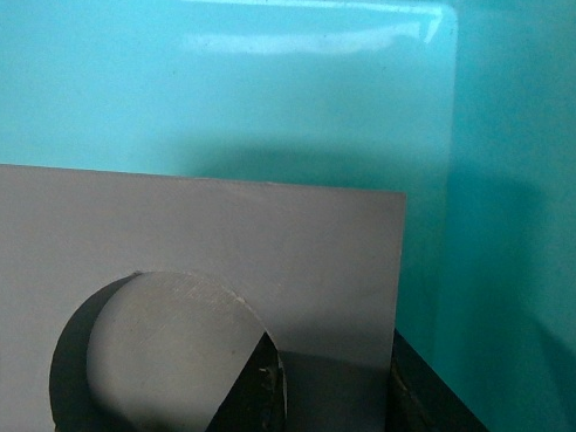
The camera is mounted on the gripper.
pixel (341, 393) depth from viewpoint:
8.6 cm
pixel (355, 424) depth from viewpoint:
8.6 cm
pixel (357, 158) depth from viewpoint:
20.6 cm
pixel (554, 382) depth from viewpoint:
10.1 cm
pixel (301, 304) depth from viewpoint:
8.7 cm
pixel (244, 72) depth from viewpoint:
21.8 cm
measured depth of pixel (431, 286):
19.3 cm
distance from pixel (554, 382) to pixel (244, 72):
17.5 cm
